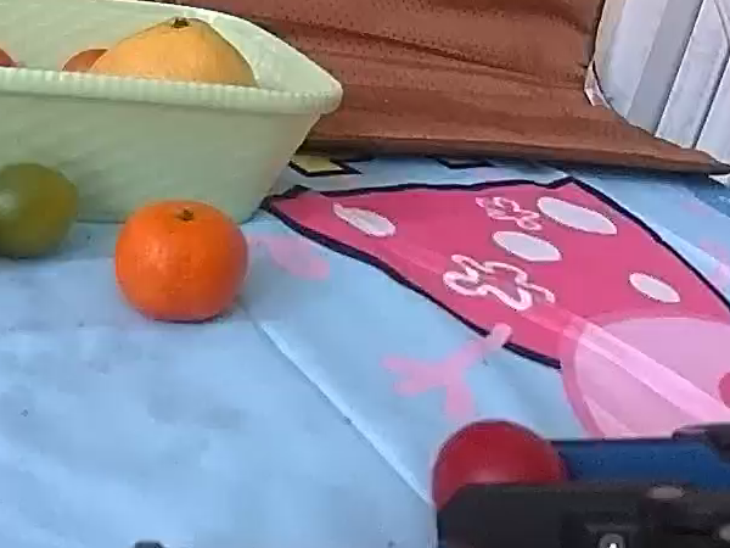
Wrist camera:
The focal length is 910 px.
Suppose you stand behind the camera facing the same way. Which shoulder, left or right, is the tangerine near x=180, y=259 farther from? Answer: Right.
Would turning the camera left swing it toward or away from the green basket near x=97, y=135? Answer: Toward.
